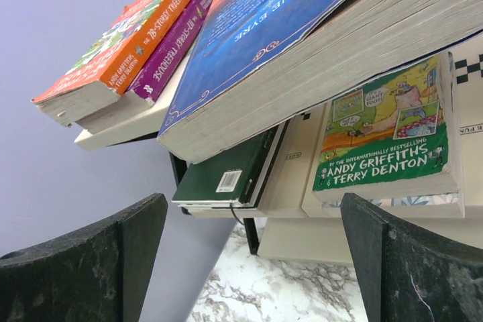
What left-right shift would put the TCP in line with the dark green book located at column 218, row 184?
Left by 2.1 in

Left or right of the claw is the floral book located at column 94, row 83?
Left

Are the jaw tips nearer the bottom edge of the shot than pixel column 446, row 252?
No

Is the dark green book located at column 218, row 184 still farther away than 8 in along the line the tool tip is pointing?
No

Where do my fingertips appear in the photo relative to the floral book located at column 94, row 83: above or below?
Below

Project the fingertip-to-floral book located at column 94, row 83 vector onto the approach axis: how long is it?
Roughly 5.1 in

